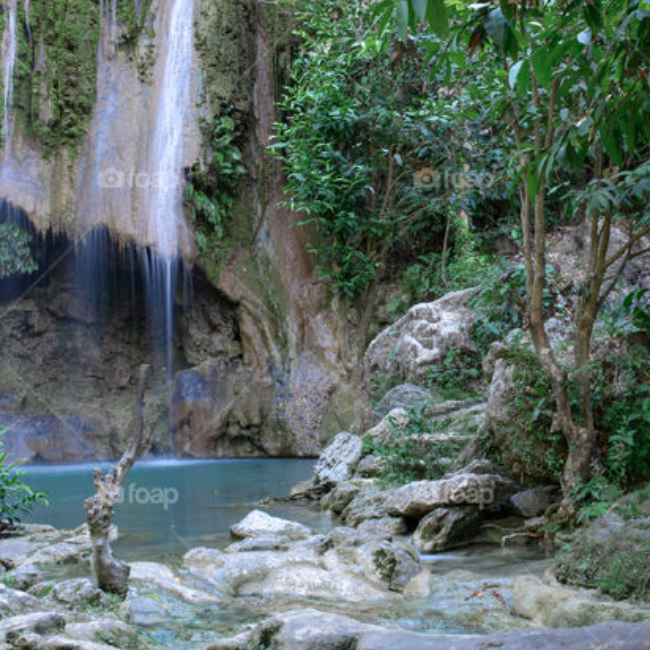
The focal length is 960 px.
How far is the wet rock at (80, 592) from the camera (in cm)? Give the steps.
Edge pixels: (50, 593), (103, 593)
True size ≈ 32.0 cm
Size in the image = 103 - 50 = 53 px
Distance from the camera = focal length × true size / size in the image = 960 × 32.0 / 53 = 579.6 cm
